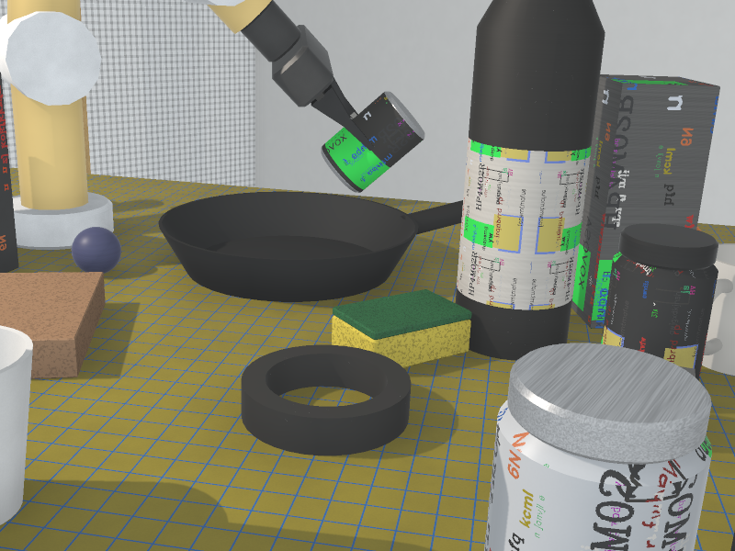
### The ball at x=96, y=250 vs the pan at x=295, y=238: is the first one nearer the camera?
Yes.

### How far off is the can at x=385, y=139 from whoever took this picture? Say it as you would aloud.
One hundred one centimetres.

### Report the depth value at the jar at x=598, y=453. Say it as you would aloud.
Twenty-eight centimetres.

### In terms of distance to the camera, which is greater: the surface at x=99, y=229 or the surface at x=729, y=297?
The surface at x=99, y=229.

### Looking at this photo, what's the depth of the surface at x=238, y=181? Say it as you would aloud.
Four hundred sixty-two centimetres.

